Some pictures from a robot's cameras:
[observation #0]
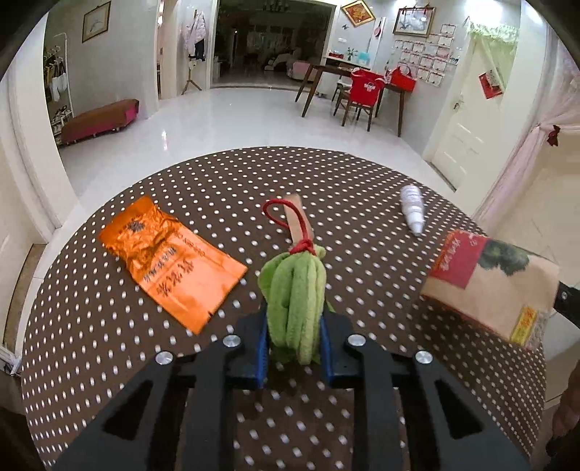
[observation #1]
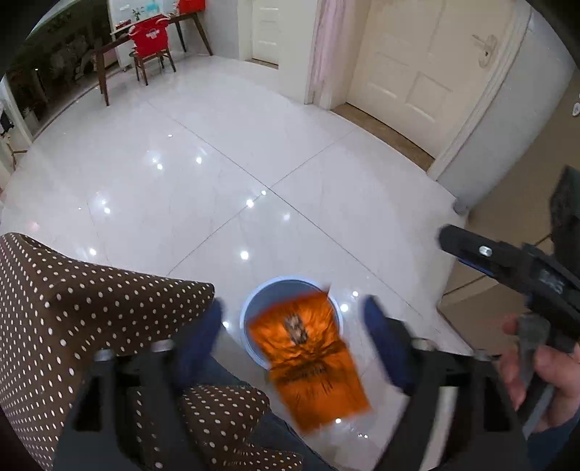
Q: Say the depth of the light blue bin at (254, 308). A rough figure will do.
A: About 0.5 meters.
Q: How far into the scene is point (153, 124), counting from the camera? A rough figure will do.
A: About 1.2 meters.
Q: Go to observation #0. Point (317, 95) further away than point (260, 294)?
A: Yes.
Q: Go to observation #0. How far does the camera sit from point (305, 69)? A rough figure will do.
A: About 3.8 meters.
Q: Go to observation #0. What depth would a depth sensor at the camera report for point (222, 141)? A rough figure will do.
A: About 1.8 meters.
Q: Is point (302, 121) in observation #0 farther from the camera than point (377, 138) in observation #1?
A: Yes.
